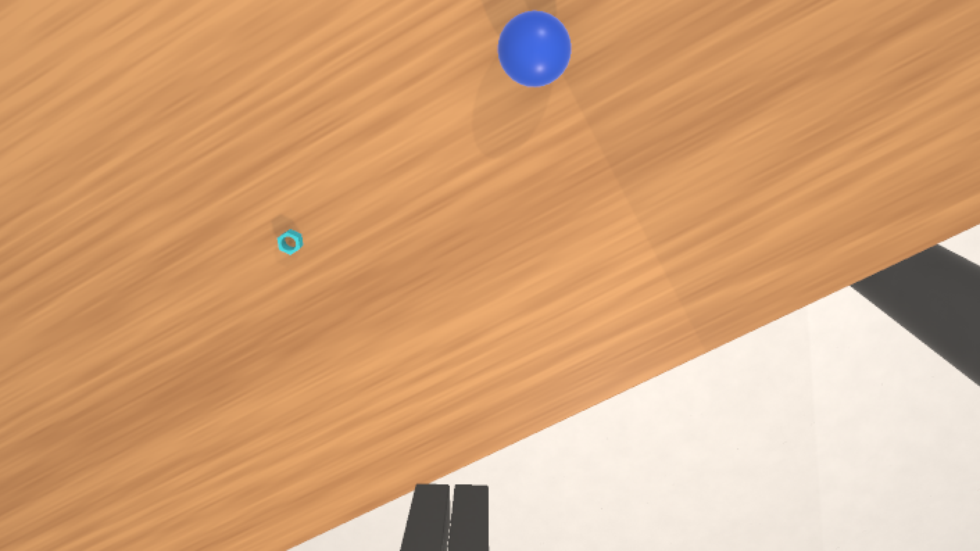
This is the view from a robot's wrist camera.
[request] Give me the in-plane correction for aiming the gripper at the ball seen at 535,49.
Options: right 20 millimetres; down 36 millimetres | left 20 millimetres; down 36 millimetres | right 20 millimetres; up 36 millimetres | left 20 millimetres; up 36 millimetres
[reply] right 20 millimetres; up 36 millimetres
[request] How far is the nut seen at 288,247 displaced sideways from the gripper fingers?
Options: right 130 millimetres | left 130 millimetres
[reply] left 130 millimetres
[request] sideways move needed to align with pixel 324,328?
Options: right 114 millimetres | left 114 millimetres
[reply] left 114 millimetres
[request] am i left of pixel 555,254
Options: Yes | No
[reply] Yes
